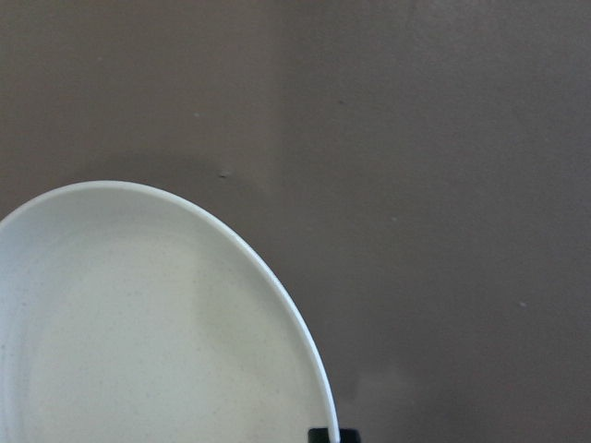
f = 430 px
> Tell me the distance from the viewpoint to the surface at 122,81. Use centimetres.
approx. 20.7 centimetres
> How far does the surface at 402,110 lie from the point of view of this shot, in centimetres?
approx. 17.7 centimetres
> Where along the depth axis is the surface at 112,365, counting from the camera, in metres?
approx. 0.203 metres
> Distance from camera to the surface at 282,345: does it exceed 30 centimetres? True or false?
false
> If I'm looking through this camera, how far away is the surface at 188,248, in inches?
approx. 7.4 inches
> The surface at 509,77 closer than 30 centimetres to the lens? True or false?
true
